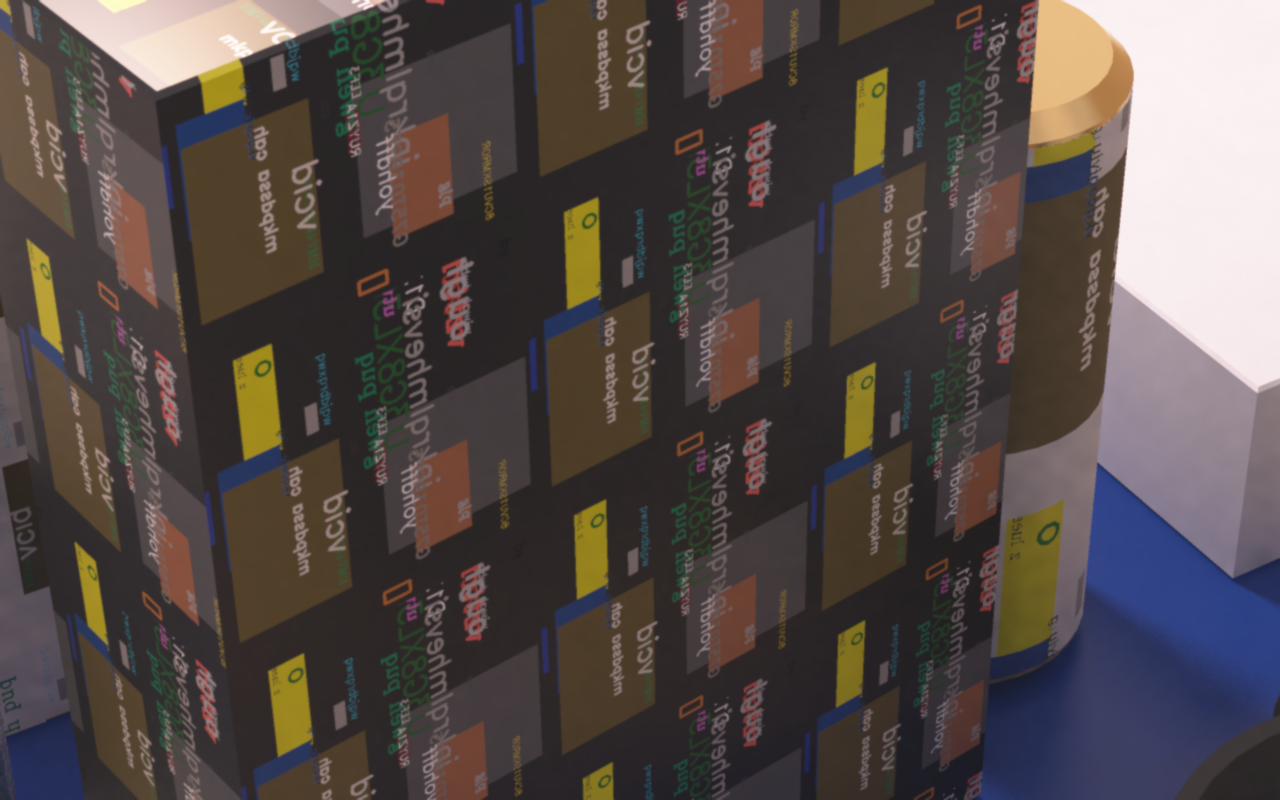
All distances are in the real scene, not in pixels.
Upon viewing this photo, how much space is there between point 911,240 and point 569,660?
3.41 inches

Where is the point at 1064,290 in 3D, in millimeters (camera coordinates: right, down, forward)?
(77, -20, 566)

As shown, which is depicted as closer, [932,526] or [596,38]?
[596,38]

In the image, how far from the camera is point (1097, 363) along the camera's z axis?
58.7 cm

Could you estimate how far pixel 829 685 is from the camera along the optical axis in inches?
21.61

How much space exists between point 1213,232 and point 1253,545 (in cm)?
6.8

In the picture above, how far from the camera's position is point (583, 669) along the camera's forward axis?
1.646ft

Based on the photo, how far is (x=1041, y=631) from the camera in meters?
0.617

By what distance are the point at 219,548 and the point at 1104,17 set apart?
0.360 metres

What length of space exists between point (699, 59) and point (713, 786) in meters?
0.147

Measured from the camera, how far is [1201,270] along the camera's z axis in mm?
652

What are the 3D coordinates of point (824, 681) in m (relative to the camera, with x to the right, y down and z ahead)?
(0.032, 0.049, 0.547)

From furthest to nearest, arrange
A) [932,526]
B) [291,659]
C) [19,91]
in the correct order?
[932,526] → [291,659] → [19,91]

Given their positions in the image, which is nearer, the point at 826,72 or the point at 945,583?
the point at 826,72

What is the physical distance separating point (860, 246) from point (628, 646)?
7.5 cm

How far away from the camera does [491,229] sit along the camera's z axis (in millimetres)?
440

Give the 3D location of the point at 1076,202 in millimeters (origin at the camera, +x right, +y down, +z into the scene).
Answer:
(77, -35, 555)

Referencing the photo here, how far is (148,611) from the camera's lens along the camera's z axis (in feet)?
1.524

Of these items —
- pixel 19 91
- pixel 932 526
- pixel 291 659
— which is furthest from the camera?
pixel 932 526

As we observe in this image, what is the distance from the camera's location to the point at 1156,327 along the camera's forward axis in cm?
64.3

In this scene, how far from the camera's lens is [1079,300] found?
570mm

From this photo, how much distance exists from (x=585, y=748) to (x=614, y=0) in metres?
0.137
